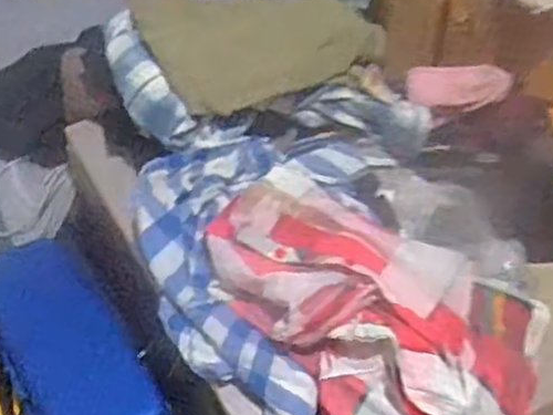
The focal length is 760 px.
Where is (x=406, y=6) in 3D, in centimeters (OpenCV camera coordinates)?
(22.4, -34.9, 133.0)

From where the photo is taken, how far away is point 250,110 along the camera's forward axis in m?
0.963

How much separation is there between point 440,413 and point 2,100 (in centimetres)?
90.4

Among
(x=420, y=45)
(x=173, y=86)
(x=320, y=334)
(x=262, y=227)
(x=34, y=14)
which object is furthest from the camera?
(x=34, y=14)

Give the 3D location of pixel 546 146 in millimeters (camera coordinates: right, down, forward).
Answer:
(412, -93, 1188)

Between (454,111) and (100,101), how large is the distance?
546 millimetres

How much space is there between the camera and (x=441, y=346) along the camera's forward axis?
2.526 feet

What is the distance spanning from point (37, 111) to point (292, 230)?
0.582m

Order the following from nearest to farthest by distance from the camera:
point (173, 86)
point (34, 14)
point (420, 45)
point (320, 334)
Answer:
point (320, 334)
point (173, 86)
point (420, 45)
point (34, 14)

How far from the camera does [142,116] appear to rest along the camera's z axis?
0.929m

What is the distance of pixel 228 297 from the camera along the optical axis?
33.19 inches

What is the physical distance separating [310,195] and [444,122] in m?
0.417

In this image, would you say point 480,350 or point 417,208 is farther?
point 417,208

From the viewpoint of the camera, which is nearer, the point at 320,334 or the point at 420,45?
the point at 320,334

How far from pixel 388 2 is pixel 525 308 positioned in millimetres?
703

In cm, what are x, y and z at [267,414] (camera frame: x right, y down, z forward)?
(-1.0, 20.9, 76.3)

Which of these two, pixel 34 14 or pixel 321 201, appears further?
pixel 34 14

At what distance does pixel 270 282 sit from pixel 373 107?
0.349 meters

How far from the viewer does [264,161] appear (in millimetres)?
964

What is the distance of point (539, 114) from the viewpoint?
118.1 centimetres

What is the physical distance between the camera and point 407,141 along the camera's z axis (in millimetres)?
1027

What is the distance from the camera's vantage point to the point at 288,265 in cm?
81.3

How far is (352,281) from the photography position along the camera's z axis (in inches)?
31.43
